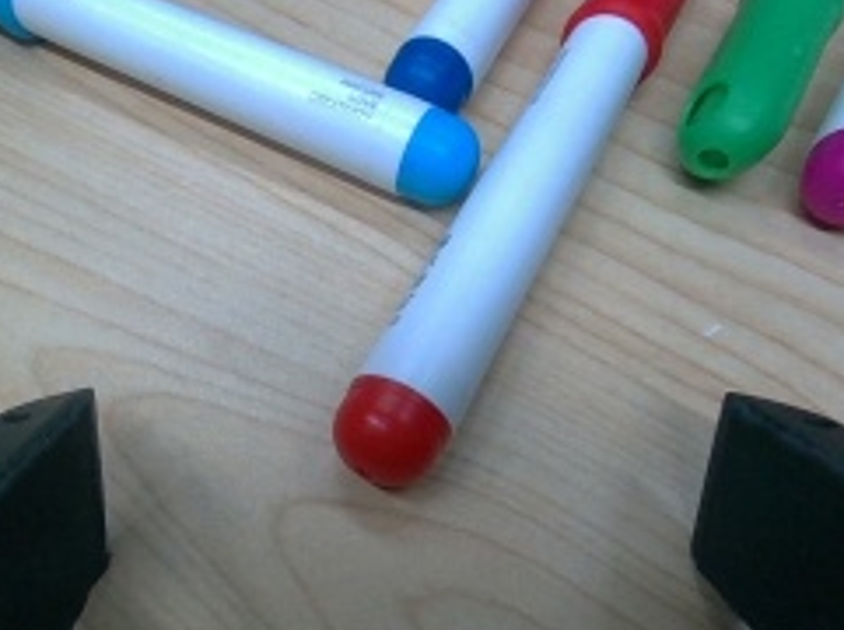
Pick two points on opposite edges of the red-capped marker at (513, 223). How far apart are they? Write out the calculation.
Physical size ≈ 1.5 cm
Opposite edges: (467, 196), (552, 246)
Size in the image = √((552 - 467)² + (246 - 196)²) = 99 px
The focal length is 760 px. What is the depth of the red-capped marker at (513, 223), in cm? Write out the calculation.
Distance = focal length × physical size / size in the image = 760 × 1.5 / 99 = 11.5 cm
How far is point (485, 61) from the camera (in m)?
0.133
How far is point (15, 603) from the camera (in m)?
0.069
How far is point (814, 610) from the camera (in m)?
0.073
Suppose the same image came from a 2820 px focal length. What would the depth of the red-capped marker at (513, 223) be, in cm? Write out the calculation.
Distance = focal length × physical size / size in the image = 2820 × 1.5 / 99 = 42.7 cm
